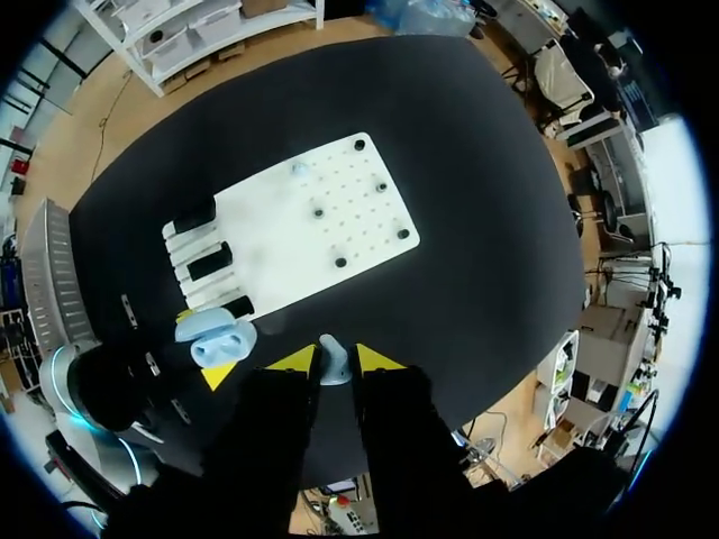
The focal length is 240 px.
What depth would a depth sensor at the camera report for the small pale earbud at (333, 366) in inches? A rough figure will do. Answer: About 4 inches
In this picture, how far from the camera is the case at (214, 335) in inches? A rough figure will do. Answer: About 6 inches
Please verify whether the lens is less than 20 inches from the spot at (375, 292). (yes/no) Answer: Yes
The spot at (354, 126): more than 6.2 inches from the lens or not? (yes/no) Answer: Yes
